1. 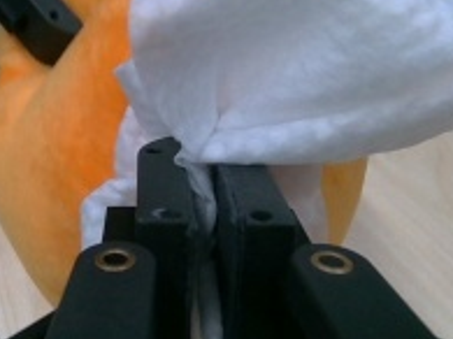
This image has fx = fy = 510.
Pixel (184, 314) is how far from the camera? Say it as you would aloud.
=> Eight centimetres.
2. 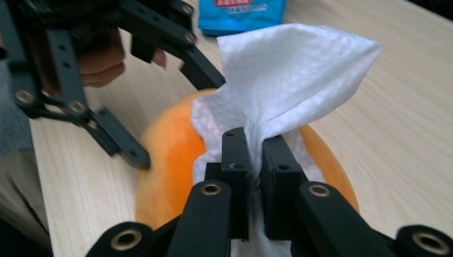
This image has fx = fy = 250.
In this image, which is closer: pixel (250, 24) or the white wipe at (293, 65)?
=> The white wipe at (293, 65).
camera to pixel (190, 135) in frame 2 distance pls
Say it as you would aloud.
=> Eleven centimetres.
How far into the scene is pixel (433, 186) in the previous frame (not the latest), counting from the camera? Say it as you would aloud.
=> Twenty-three centimetres.
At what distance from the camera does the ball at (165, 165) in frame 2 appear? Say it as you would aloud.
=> Eleven centimetres.
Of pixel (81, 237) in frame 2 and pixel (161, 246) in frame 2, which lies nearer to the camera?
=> Pixel (161, 246) in frame 2.
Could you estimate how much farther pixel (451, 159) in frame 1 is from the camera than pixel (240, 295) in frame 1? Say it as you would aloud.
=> Sixteen centimetres.
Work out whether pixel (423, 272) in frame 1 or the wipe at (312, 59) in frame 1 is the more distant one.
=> Pixel (423, 272) in frame 1.
